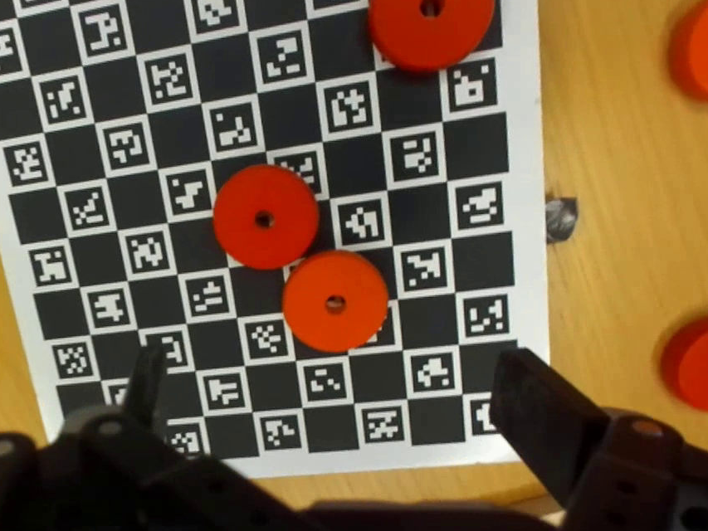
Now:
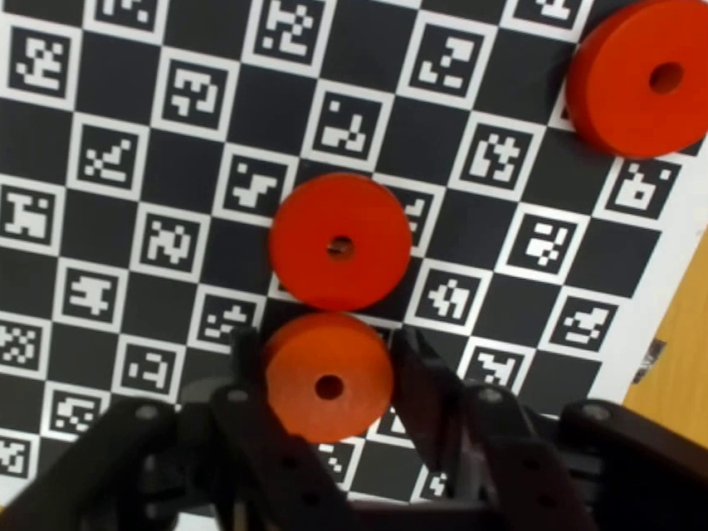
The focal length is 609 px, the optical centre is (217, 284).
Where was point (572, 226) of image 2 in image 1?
[431, 134]
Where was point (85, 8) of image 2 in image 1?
[41, 119]
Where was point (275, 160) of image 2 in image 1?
[195, 168]
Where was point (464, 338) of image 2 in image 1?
[389, 249]
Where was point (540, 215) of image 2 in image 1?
[402, 135]
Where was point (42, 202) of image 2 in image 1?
[57, 254]
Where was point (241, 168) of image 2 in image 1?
[175, 182]
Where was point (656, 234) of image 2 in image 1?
[502, 115]
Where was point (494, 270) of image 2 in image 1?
[387, 189]
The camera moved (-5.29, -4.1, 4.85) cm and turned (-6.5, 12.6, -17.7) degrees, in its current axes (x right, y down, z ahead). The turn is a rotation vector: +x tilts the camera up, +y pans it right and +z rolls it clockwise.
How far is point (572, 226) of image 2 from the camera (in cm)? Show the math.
Match in image 1: (431, 134)
Lens distortion: small
With the camera's turn undone = (431, 134) rotated by (6.5, -12.6, 17.7) degrees = (339, 121)
Disparity in x = 339 - 572 = -233 px
Pixels from centre = 339 - 217 = 122 px
Depth = (focal length * move right - pixels from centre * move ahead) / disparity = (609 * (-5.29) - 122 * 4.85) / (-233) = (-3221.61 - 591.7) / (-233) = -3813.31 / (-233) = 16.4 cm
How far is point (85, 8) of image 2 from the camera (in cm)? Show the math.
Match in image 1: (41, 119)
Lens distortion: small
With the camera's turn undone = (41, 119) rotated by (6.5, -12.6, 17.7) degrees = (-46, -50)
Disparity in x = -46 - 85 = -131 px
Pixels from centre = -46 - 217 = -263 px
Depth = (focal length * move right - pixels from centre * move ahead) / disparity = (609 * (-5.29) - (-263) * 4.85) / (-131) = (-3221.61 - (-1275.55)) / (-131) = -1946.06 / (-131) = 14.9 cm
